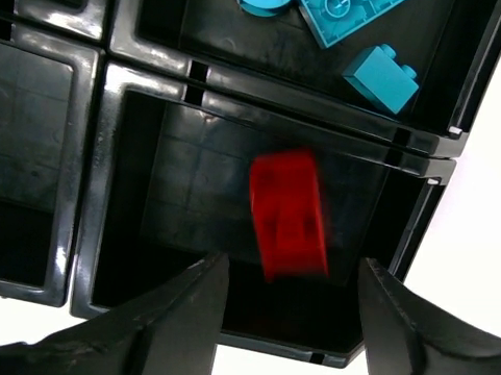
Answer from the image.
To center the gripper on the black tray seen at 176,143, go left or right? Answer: I'm going with left.
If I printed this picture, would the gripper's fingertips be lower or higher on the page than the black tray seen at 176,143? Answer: The gripper's fingertips are lower in the picture.
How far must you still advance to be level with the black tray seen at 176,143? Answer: 4.2 in.
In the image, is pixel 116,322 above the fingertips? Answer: No.
